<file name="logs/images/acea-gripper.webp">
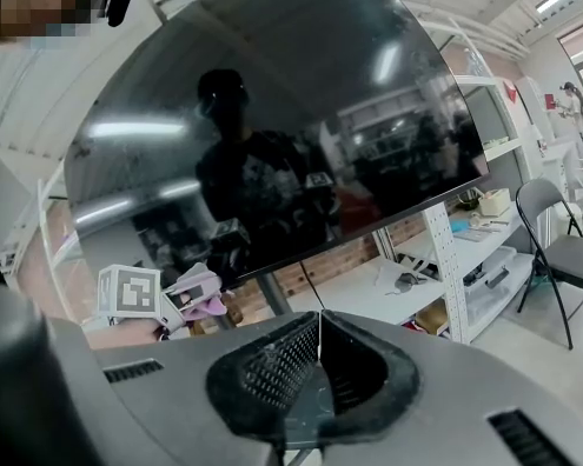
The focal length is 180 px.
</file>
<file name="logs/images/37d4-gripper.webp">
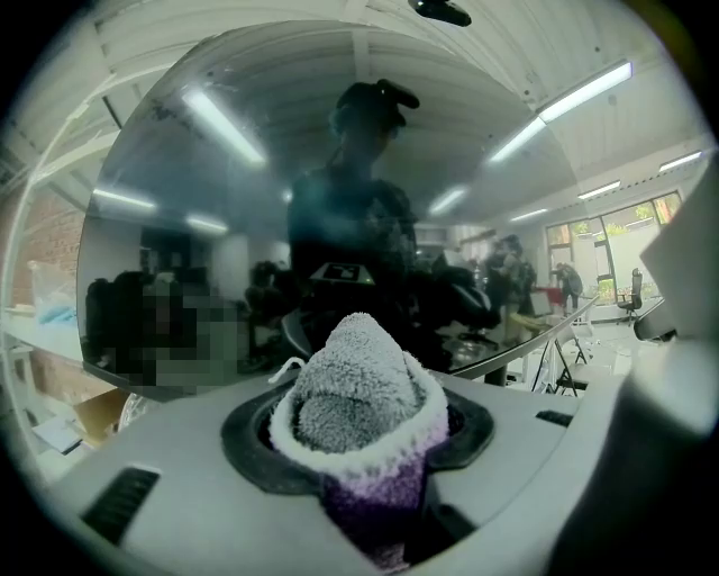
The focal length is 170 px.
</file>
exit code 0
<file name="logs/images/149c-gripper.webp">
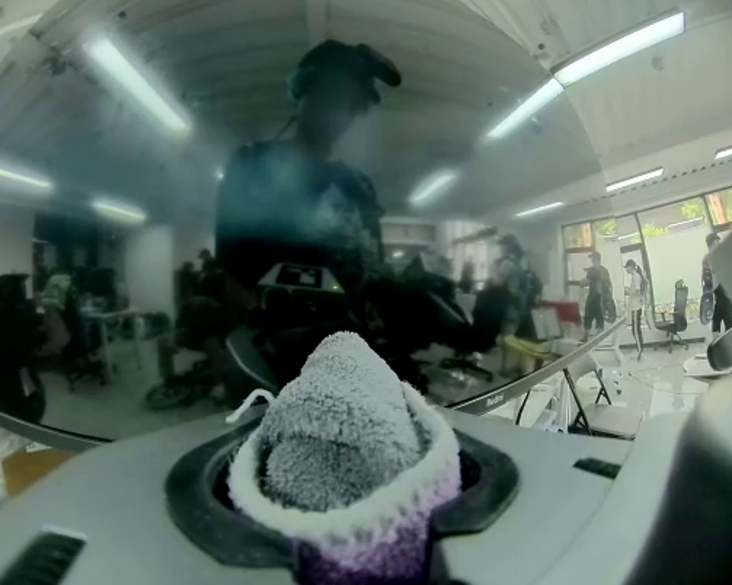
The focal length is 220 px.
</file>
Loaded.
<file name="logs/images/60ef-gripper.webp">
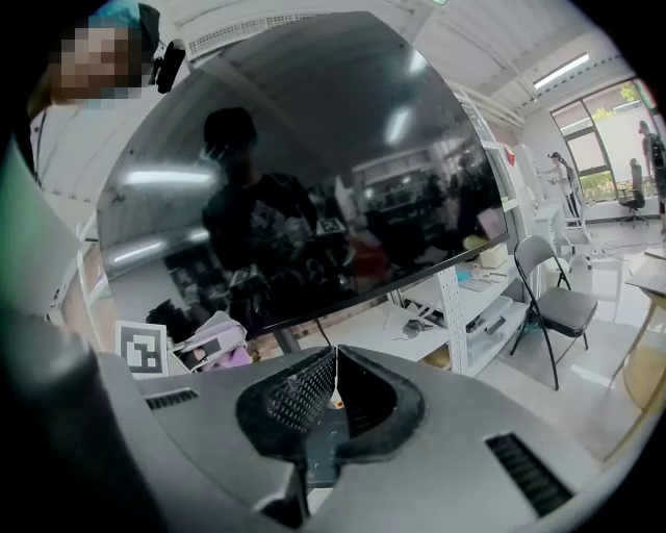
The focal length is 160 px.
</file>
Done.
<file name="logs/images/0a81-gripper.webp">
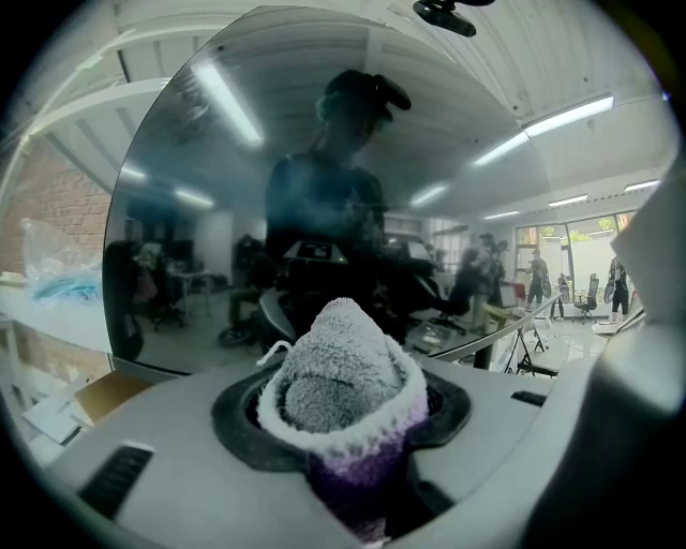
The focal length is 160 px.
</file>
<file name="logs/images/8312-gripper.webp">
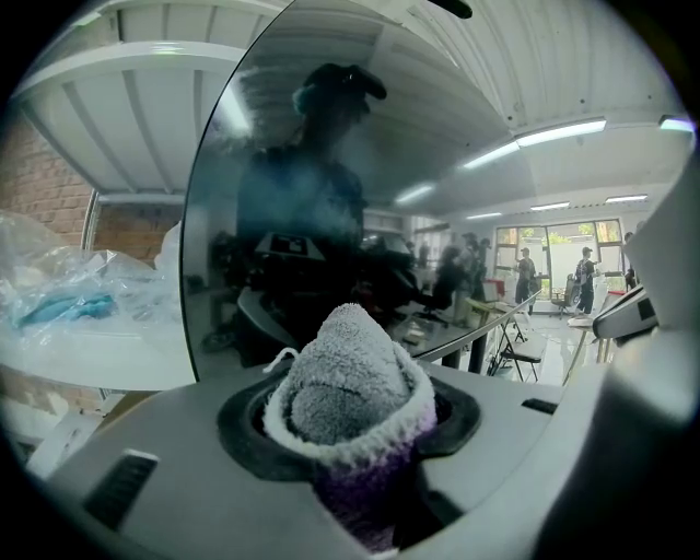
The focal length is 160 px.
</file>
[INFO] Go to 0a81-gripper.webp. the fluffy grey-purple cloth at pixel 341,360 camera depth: 6 cm
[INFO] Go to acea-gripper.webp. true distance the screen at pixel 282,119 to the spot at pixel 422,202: 28 cm
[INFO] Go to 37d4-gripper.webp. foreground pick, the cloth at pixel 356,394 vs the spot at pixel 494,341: the cloth at pixel 356,394
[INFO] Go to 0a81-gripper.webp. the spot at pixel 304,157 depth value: 10 cm
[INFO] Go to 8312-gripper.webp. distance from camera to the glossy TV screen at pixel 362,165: 11 cm
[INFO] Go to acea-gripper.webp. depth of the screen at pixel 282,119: 26 cm
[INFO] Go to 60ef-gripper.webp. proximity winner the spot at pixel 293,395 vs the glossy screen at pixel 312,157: the spot at pixel 293,395
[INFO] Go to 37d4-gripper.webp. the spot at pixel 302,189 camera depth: 11 cm
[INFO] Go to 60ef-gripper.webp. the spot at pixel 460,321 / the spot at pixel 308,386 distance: 84 cm
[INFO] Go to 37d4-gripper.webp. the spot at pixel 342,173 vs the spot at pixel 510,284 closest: the spot at pixel 342,173
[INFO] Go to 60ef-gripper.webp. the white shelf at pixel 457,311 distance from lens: 61 cm
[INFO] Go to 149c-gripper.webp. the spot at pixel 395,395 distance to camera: 8 cm
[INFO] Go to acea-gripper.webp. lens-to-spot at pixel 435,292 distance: 58 cm
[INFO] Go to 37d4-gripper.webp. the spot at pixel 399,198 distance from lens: 12 cm
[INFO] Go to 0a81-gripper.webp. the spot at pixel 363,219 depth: 11 cm
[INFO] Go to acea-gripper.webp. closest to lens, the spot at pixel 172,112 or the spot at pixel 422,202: the spot at pixel 422,202
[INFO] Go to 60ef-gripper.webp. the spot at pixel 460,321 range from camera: 61 cm
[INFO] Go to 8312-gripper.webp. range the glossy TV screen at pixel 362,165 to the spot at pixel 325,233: 6 cm
